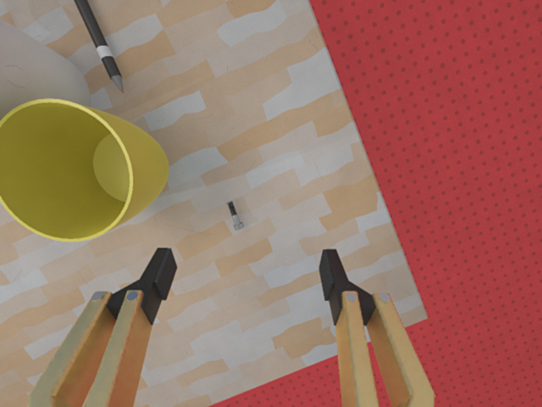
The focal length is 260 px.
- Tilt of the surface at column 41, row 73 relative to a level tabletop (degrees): 86
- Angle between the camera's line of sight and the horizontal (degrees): 79
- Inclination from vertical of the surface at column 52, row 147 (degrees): 5
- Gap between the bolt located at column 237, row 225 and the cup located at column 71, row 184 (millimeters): 48
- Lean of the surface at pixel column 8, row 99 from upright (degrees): 3
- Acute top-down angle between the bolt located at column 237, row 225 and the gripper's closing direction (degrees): 70
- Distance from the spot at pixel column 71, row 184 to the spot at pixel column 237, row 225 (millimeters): 118
